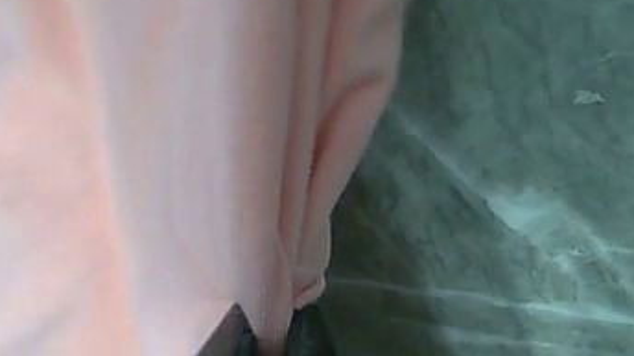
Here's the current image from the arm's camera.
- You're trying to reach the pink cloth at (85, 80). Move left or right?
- Left.
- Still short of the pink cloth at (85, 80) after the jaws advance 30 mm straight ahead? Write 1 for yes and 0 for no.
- 1
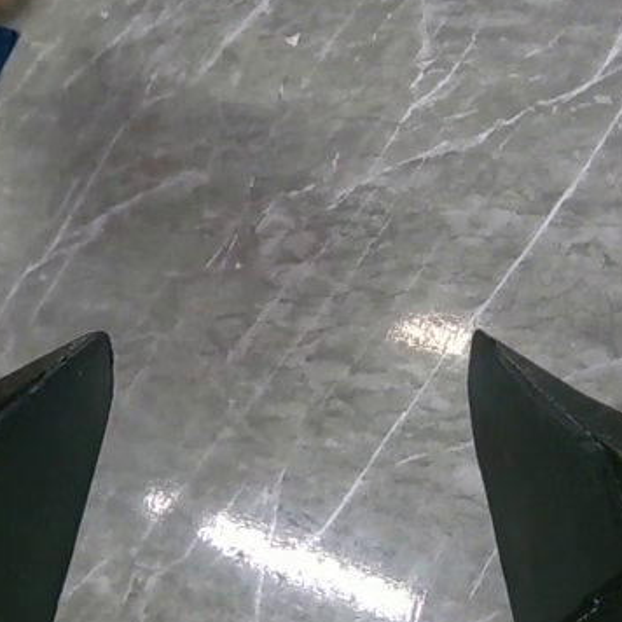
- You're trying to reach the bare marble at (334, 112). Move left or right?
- Right.
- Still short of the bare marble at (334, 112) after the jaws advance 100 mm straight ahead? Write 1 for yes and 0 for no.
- 1
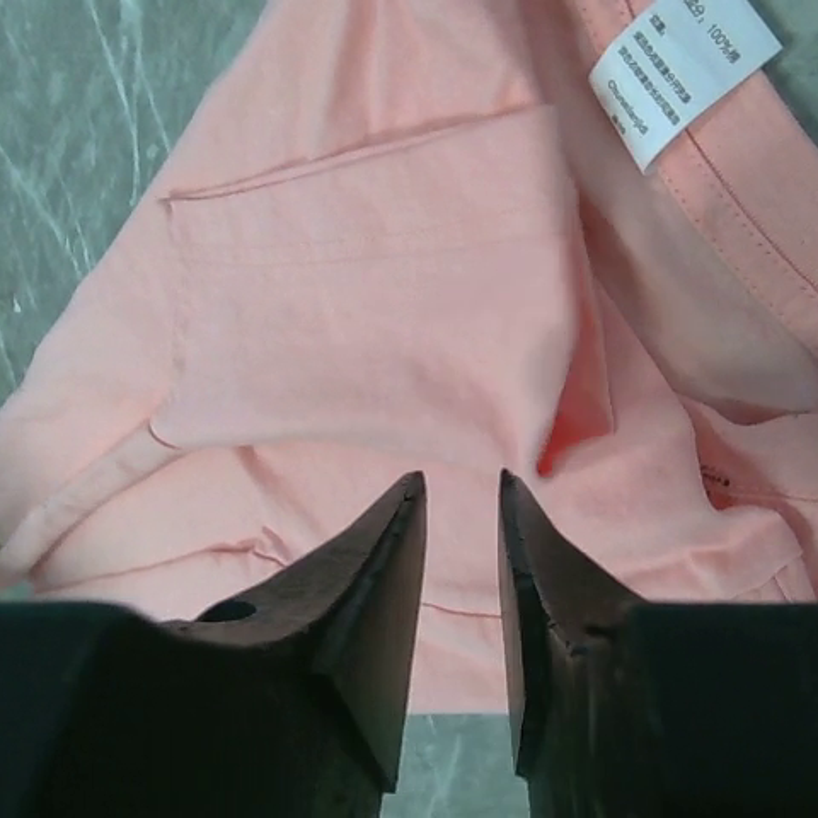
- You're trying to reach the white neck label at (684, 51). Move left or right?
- Right.
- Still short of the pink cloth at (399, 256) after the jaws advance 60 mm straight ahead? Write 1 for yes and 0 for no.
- 1
